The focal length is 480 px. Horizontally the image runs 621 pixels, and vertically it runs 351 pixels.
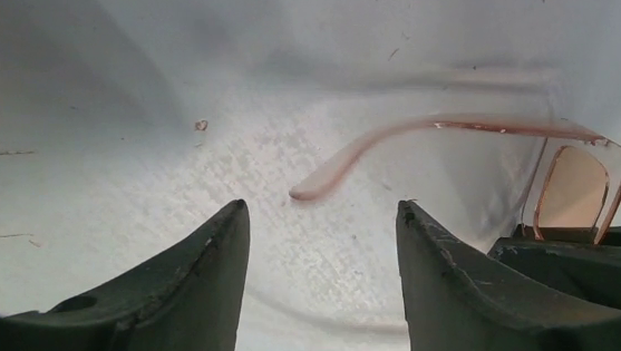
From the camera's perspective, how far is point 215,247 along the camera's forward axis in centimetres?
10.5

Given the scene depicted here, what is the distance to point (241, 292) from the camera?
0.134 metres

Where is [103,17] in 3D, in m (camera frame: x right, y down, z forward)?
(-0.058, -0.045, 0.134)

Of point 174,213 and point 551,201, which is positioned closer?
point 174,213

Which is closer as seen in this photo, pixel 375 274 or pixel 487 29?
pixel 487 29

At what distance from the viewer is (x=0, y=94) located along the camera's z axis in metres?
0.134

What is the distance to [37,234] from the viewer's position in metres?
0.158

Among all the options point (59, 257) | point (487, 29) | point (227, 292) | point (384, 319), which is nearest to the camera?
point (227, 292)

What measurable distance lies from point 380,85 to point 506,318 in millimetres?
130

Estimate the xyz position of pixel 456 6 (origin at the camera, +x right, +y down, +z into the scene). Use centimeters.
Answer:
(5.5, -6.4, 17.5)

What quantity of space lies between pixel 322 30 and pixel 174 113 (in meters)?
0.056

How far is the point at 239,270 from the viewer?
0.129m

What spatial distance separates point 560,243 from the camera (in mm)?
225

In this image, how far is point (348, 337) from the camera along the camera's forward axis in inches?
9.61

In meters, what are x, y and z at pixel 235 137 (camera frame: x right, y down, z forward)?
(-0.026, -0.013, 0.167)

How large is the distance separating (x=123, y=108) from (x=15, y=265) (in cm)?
6.4

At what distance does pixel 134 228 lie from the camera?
0.556 feet

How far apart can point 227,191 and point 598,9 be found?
178 mm

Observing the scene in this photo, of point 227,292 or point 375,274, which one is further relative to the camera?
point 375,274

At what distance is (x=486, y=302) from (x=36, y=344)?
5.8 cm

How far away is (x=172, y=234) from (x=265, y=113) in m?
0.056

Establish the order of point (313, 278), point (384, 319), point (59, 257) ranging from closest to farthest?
point (59, 257) < point (313, 278) < point (384, 319)

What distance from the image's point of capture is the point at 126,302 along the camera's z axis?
0.245ft
